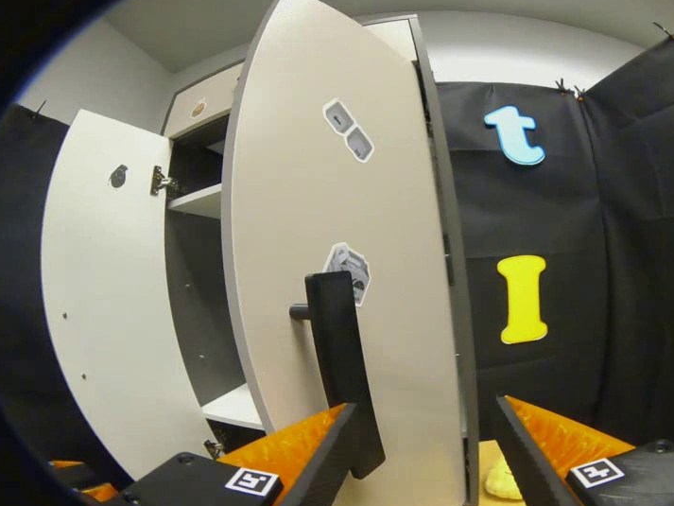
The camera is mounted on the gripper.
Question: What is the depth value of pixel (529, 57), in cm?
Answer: Roughly 97.2 centimetres.

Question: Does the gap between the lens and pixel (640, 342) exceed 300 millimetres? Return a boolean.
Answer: True

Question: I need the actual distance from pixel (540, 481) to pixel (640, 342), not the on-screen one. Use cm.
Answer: Straight line: 104.9 centimetres.

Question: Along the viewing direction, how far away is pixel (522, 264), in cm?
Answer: Somewhere near 85.3 centimetres.

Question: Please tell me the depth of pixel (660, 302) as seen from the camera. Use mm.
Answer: 497 millimetres.

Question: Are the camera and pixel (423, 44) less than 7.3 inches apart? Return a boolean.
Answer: False

